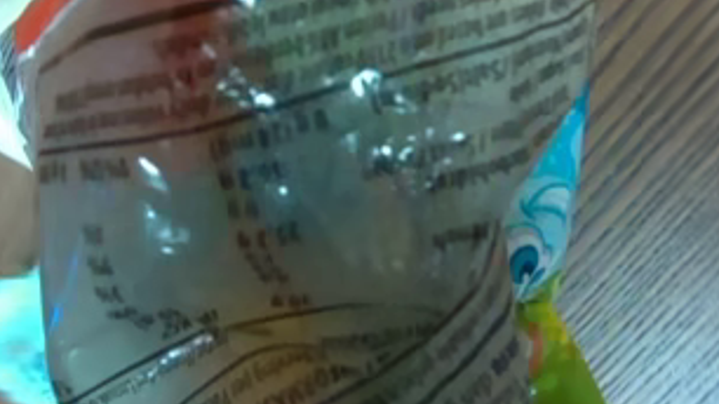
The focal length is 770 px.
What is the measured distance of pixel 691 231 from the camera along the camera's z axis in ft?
0.700

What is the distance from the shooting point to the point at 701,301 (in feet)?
0.712

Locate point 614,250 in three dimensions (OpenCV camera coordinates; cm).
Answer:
(7.1, 1.4, 21.6)

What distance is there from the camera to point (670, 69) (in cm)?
20.4

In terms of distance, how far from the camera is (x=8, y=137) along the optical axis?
0.221m

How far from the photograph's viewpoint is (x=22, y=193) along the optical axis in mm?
224

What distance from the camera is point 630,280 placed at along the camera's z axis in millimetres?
217

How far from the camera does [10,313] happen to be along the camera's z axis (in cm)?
23.1

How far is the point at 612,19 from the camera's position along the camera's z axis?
0.665 feet

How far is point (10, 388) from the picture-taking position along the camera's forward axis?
23.9 cm
